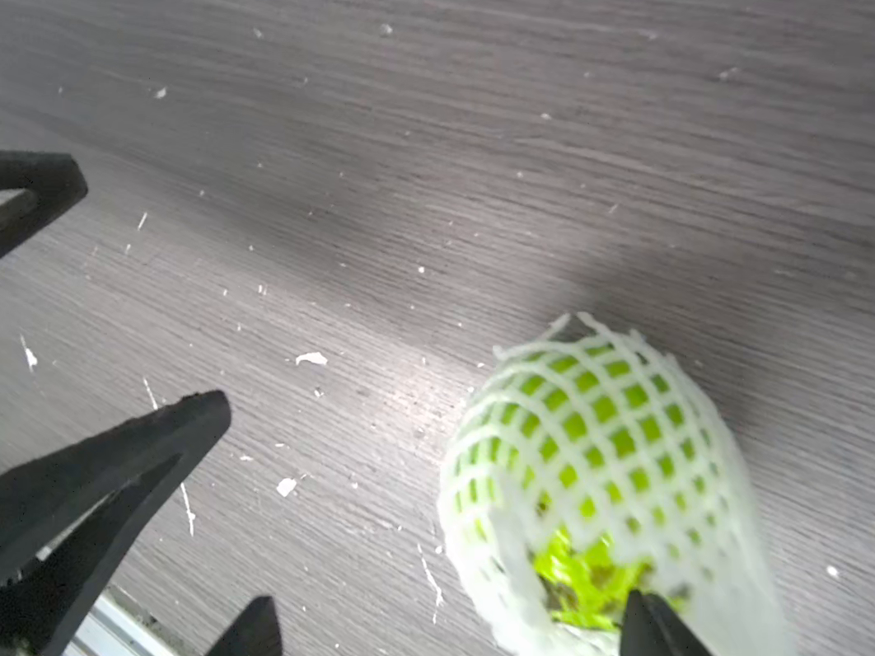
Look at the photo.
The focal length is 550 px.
Only counting the approach direction, the bumpy bright green custard apple is forward of the fingertip plane by 4 centimetres.
Relative to my fingers, the bumpy bright green custard apple is on my right.
